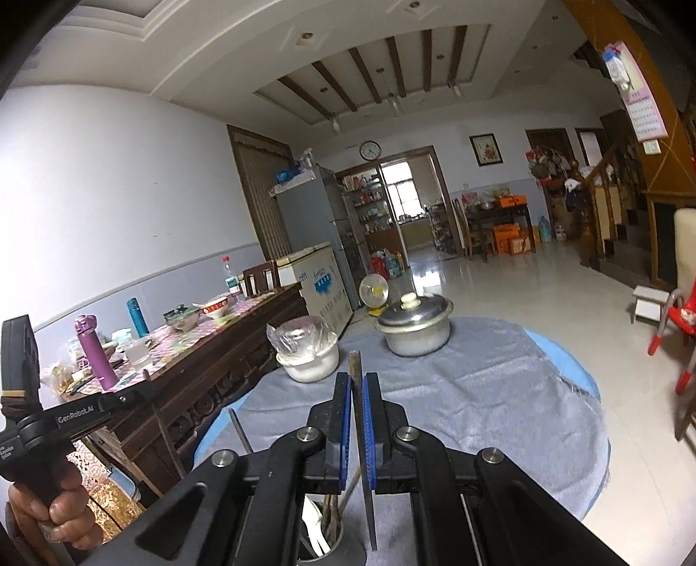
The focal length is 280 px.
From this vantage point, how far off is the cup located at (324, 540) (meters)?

0.19 meters

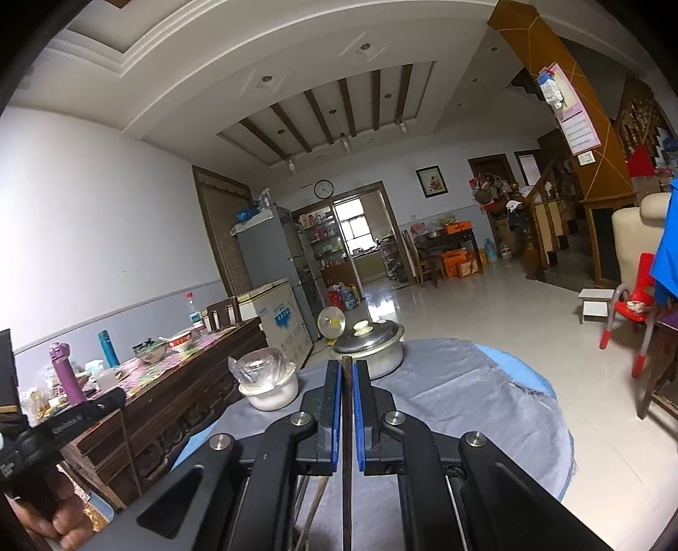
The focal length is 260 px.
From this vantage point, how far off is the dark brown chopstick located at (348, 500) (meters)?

0.10 meters

